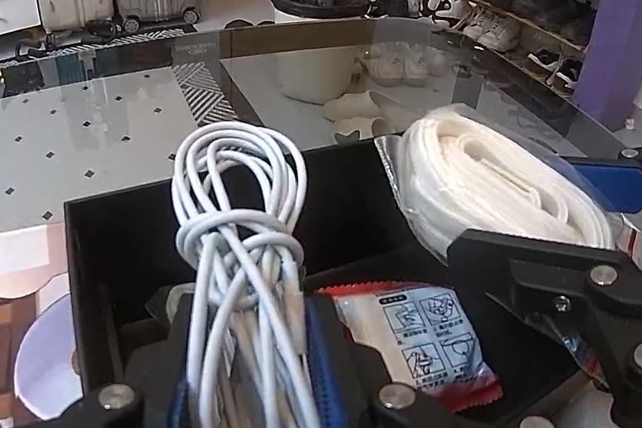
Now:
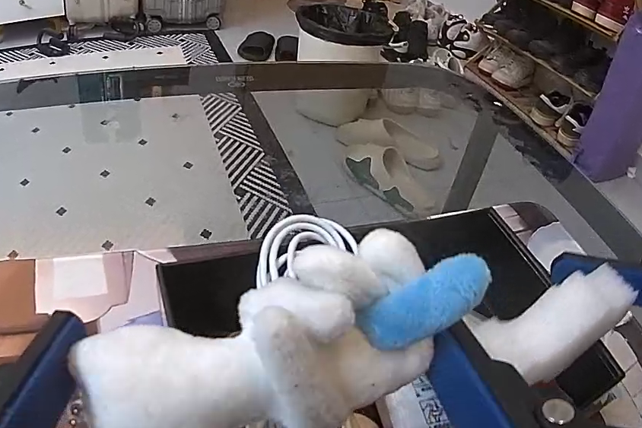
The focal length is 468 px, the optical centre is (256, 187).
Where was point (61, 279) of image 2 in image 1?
[2, 254]
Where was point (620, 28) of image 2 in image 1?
out of view
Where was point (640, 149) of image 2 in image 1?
[636, 99]
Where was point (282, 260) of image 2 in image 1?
[207, 179]
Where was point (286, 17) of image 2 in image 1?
[263, 3]
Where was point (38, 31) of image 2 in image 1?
[16, 43]
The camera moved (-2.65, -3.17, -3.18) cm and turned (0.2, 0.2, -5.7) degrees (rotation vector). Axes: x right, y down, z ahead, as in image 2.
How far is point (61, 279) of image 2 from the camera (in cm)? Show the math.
Match in image 1: (2, 254)
Lens distortion: too large to triangulate
Estimated depth: about 26.2 cm
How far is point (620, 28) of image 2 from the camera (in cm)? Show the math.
Match in image 1: out of view, so can't triangulate
Estimated depth: about 106.6 cm
